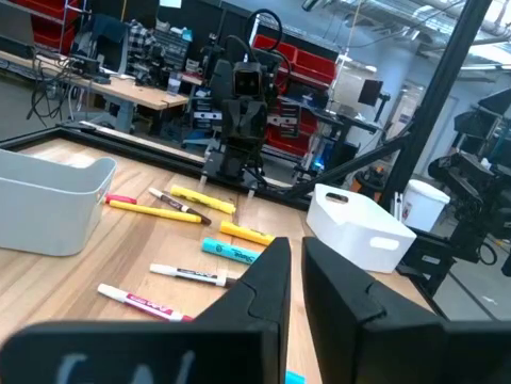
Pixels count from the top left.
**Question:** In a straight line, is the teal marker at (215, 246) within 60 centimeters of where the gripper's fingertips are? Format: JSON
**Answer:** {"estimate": true}

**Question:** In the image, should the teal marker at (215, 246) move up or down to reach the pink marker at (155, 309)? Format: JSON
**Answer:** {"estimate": "down"}

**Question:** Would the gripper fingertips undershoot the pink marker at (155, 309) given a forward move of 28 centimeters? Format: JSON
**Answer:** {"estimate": false}

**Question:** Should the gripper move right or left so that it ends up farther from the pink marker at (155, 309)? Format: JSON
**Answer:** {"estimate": "right"}

